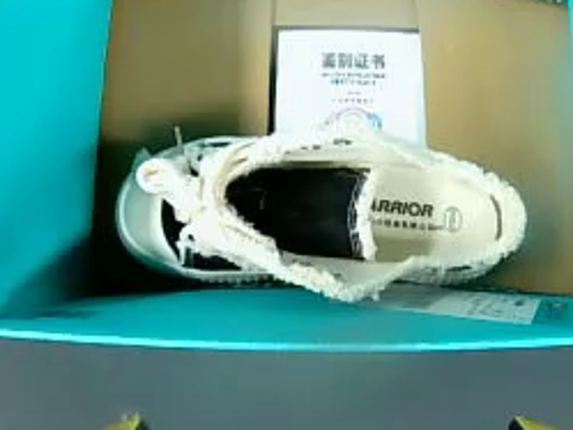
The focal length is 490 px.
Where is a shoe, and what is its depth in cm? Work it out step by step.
Position in the image: (341, 208)
Edges: (306, 132), (335, 298)
Size in the image = sqrt((335 - 306)^2 + (298 - 132)^2) = 169 px
Actual size ≈ 9.0 cm
Depth = focal length * actual size / size in the image = 490 * 9.0 / 169 = 26.1 cm
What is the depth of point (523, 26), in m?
0.343
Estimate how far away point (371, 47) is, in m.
0.346
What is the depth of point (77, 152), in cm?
30.9
